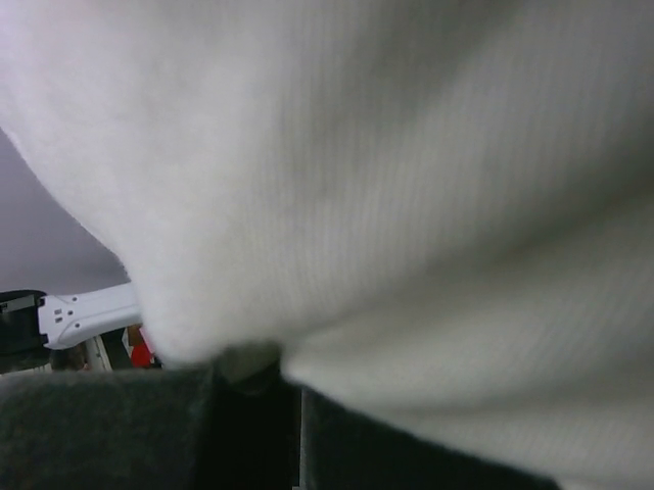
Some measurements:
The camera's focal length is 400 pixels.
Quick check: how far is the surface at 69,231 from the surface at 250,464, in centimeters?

Approx. 76.2 centimeters

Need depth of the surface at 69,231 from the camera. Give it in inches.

Approx. 26.9 inches

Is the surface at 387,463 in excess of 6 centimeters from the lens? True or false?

False

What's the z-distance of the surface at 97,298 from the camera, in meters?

Approx. 0.514 meters

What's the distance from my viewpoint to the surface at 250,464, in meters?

Approx. 0.060 meters

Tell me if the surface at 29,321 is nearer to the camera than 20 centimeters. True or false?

False

